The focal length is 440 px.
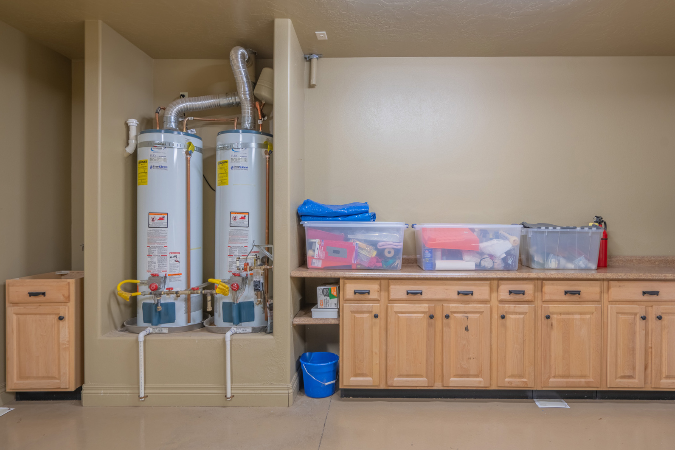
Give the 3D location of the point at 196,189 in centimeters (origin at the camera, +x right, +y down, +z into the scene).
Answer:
(-113, -29, 360)

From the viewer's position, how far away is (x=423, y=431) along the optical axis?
2.83 metres

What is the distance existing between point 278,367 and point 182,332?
0.79 meters

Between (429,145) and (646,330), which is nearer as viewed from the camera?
(646,330)

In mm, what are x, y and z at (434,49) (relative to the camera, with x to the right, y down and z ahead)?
(835, -1500, 3678)

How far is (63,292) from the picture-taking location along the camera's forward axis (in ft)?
10.7

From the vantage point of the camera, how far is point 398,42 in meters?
3.53

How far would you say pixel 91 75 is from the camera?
3233 millimetres

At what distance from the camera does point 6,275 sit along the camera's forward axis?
132 inches

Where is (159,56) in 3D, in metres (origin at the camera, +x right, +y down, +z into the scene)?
(-1.59, -1.51, 3.95)

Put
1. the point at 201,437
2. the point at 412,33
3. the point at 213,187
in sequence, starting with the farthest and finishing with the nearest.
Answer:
1. the point at 213,187
2. the point at 412,33
3. the point at 201,437

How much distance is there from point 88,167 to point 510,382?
3.45 metres

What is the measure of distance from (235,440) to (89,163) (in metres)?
2.18

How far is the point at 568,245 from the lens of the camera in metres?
3.34

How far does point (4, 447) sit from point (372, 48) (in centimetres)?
372

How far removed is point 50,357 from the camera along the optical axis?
3.28m

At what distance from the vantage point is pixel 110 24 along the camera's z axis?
10.8 feet

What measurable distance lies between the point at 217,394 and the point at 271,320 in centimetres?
62

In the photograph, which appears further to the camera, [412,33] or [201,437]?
[412,33]

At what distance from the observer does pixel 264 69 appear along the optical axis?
3626 millimetres

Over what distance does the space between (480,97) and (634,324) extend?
2.17 metres

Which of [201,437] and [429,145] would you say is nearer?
[201,437]

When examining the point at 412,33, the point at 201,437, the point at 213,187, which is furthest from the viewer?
the point at 213,187
